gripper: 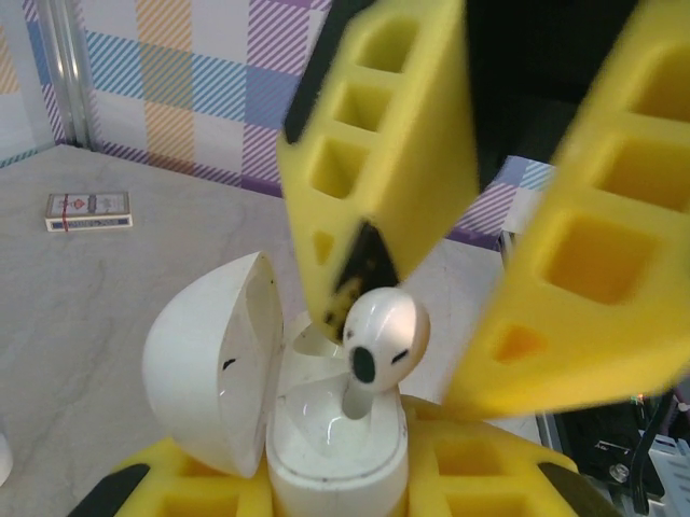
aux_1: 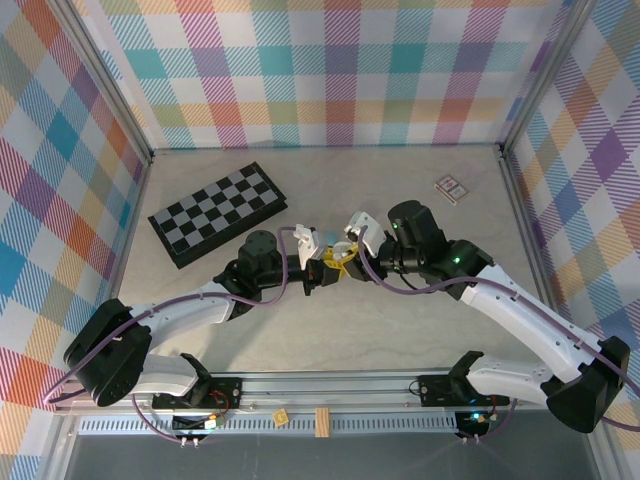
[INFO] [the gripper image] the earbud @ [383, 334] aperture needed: 13 mm
